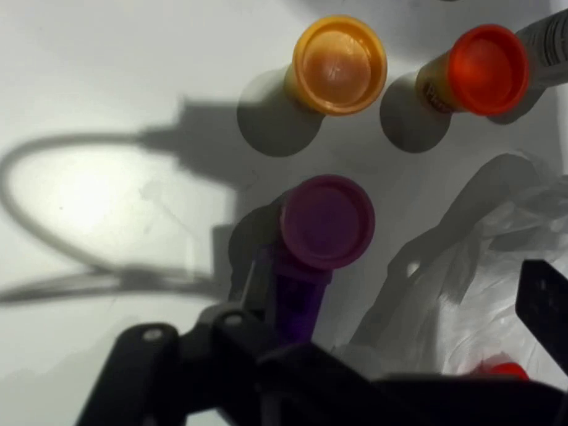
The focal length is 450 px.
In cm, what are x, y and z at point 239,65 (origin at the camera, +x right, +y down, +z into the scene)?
(-2.6, -8.8, 27.5)

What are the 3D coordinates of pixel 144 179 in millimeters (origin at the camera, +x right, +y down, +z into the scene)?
(-81, -19, 269)

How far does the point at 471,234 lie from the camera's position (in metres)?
0.265

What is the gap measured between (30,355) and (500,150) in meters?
0.329

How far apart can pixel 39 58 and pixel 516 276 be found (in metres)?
0.332

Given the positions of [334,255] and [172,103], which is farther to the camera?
[172,103]

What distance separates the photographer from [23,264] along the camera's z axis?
26.0 cm

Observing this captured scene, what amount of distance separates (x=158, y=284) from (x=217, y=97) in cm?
11.7

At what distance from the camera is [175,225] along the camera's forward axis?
27.5 cm

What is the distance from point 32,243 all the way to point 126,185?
5.9 centimetres

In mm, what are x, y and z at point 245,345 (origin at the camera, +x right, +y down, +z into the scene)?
(-9, 31, 105)

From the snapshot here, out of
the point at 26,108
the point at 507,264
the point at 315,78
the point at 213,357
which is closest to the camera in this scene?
the point at 213,357

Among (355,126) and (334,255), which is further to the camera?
(355,126)

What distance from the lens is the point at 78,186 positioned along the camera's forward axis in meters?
0.262

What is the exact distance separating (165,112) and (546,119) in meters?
0.271

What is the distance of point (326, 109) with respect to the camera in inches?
8.91

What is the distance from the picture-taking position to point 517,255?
0.314m

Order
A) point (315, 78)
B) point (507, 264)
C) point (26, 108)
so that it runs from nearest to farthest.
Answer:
point (315, 78) < point (26, 108) < point (507, 264)

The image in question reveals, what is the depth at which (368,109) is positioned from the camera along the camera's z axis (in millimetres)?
294

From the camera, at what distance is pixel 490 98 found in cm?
25.4

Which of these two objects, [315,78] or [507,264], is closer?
[315,78]

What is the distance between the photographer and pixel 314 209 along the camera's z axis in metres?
0.236

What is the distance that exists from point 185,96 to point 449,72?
152 millimetres
